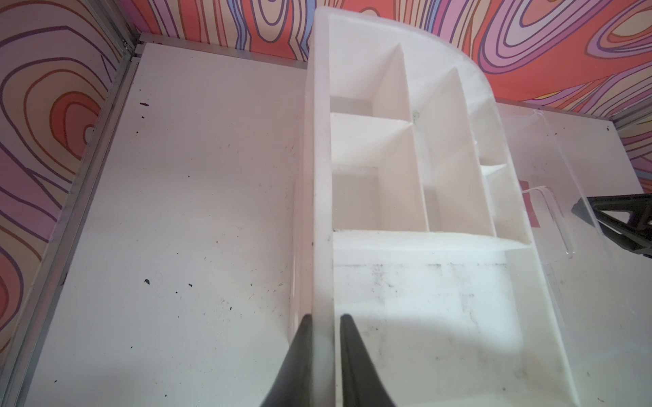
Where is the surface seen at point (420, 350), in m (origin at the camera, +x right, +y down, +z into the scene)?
(0.062, 0.094, 0.151)

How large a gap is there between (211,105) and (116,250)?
0.25 metres

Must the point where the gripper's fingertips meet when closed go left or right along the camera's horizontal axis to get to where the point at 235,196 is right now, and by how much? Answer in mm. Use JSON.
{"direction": "left", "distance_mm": 145}

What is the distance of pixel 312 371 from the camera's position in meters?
0.08

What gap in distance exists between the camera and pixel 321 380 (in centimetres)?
8.0

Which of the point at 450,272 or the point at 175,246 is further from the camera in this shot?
the point at 175,246

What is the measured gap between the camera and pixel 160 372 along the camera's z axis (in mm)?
278

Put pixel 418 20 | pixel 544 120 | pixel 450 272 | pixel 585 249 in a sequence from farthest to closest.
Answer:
pixel 544 120 > pixel 585 249 > pixel 418 20 > pixel 450 272

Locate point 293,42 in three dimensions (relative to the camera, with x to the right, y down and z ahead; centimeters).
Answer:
(-6.9, -29.8, 46.0)

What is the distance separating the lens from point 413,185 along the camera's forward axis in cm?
14.9

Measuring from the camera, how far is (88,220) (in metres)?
0.31

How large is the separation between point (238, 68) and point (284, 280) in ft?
1.23

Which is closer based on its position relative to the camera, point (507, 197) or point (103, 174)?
point (507, 197)

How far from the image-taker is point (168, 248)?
32.0 centimetres

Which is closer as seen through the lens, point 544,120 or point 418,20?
point 418,20

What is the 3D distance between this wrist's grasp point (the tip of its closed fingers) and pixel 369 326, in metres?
0.07

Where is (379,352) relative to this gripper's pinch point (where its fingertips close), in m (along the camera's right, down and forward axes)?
(0.033, 0.042, 0.052)

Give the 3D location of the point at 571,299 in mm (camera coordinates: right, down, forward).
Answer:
(448, 172, 417)

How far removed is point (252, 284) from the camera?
1.068 ft

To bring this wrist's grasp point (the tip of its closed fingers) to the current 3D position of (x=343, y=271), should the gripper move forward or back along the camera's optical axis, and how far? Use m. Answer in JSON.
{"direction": "forward", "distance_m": 0.060}

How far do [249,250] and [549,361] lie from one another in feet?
1.07

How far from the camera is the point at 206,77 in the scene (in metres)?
0.42

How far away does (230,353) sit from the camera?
296mm

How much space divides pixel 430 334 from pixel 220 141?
383 millimetres

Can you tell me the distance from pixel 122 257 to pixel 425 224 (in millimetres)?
382

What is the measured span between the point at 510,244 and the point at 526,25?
1.621ft

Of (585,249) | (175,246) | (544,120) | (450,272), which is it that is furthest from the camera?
(544,120)
